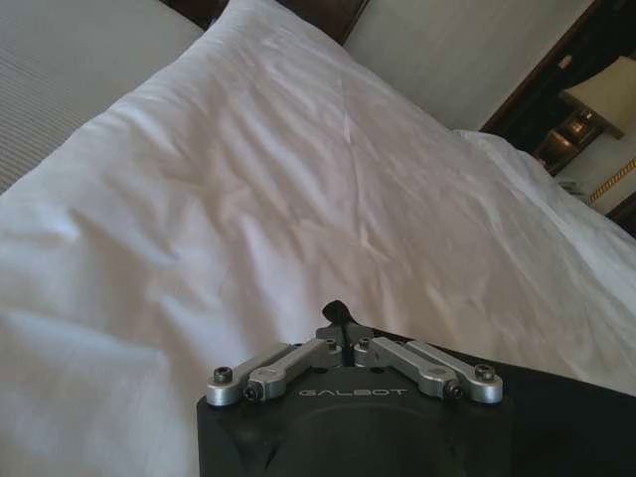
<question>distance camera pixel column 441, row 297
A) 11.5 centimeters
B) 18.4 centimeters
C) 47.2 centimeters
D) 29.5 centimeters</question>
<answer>C</answer>
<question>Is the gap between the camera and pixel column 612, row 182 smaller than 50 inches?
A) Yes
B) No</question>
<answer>B</answer>
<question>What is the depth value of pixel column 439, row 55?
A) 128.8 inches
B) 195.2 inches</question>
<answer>A</answer>
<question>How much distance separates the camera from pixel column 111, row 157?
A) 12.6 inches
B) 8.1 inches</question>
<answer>A</answer>
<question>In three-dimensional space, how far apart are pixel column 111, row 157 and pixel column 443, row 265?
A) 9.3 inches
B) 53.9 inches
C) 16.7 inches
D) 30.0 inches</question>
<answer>C</answer>
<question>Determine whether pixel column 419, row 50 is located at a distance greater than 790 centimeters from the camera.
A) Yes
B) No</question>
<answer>B</answer>
